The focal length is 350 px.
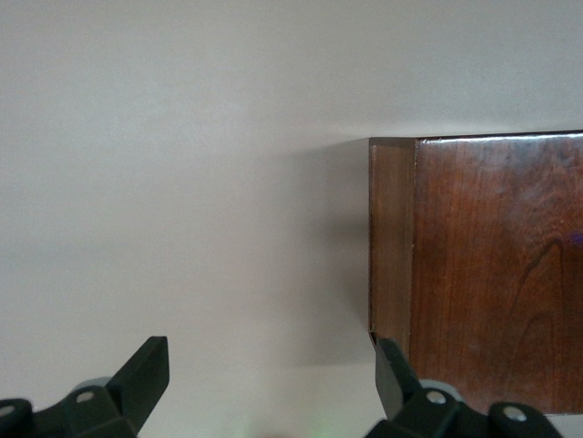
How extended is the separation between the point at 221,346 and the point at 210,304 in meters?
0.09

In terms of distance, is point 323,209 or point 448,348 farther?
point 323,209

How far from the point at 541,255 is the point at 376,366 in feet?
1.10

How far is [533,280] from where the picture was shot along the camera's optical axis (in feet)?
1.29

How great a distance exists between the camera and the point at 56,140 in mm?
555

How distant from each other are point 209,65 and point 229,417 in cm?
63.3

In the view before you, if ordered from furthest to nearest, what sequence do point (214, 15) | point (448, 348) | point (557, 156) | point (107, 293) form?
point (107, 293) > point (214, 15) > point (448, 348) > point (557, 156)

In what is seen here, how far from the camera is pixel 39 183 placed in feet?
1.87

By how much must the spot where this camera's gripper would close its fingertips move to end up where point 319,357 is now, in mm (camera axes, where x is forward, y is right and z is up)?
(487, 56, -186)

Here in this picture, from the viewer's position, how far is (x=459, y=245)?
0.38 metres

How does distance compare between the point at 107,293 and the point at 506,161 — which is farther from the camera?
the point at 107,293

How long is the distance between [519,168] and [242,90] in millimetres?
390

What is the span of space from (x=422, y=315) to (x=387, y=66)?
370 millimetres

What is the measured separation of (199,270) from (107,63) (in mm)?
354

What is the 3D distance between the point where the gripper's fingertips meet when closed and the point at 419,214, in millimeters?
262

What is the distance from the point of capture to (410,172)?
1.233 ft

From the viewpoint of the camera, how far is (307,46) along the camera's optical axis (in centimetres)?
52.9

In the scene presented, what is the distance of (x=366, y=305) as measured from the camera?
0.63 metres

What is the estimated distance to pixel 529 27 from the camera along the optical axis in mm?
527

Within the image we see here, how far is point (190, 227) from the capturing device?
59.2 cm

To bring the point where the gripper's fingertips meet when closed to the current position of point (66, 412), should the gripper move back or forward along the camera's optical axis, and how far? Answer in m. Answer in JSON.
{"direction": "back", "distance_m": 0.066}

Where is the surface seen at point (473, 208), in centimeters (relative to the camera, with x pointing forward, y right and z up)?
(37.2, 18.9, 1.5)

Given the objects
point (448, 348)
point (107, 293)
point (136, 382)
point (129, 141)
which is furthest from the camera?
point (107, 293)

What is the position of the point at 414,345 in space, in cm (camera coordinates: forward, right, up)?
(40.9, 14.0, -14.2)

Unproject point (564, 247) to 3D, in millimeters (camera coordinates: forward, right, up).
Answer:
(384, 297, -27)

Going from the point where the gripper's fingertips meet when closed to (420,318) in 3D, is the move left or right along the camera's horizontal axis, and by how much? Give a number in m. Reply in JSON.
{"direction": "right", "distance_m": 0.154}

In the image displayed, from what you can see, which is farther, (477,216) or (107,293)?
(107,293)
